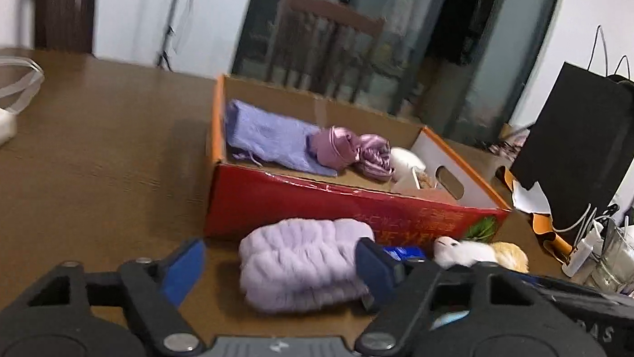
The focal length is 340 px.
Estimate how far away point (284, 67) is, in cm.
126.6
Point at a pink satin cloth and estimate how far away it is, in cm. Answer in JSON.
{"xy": [336, 147], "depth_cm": 40.3}
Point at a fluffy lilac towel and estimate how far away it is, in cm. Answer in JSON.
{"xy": [298, 264], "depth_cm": 20.7}
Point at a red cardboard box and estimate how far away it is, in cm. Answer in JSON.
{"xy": [251, 197], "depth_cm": 24.5}
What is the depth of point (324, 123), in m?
0.476
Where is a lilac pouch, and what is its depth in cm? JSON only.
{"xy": [258, 135], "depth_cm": 38.2}
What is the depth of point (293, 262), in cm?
20.8
